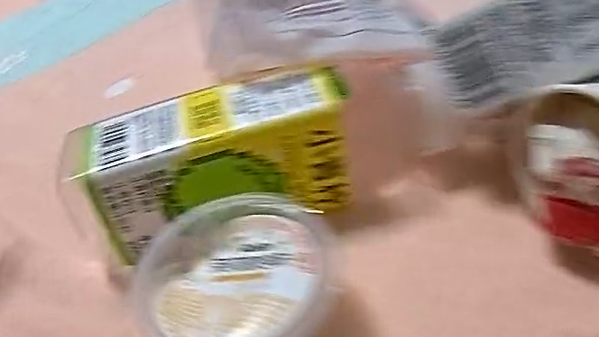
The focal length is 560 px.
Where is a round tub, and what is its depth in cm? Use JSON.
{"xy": [234, 274], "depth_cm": 17.7}
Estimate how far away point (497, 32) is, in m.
0.19
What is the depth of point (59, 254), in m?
0.24
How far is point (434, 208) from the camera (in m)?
0.23
